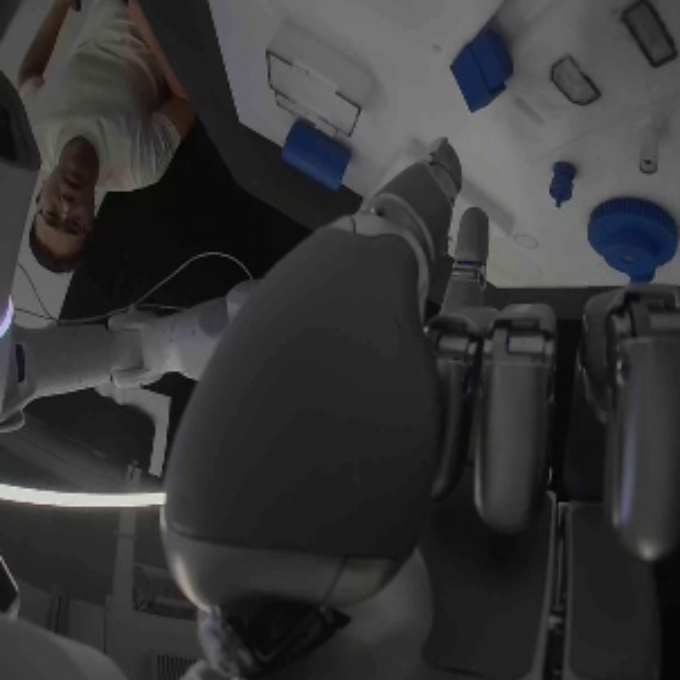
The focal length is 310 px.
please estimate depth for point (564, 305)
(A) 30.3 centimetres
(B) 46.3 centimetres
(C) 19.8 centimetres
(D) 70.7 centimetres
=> (A)
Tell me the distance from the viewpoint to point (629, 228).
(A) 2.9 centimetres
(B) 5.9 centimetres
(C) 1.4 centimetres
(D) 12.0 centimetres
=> (D)
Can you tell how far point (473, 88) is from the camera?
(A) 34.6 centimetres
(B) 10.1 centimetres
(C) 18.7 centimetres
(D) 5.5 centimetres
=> (B)
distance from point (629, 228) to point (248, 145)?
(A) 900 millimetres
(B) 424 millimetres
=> (B)
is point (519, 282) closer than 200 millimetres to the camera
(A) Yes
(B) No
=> (B)
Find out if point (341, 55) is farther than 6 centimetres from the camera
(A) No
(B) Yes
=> (B)
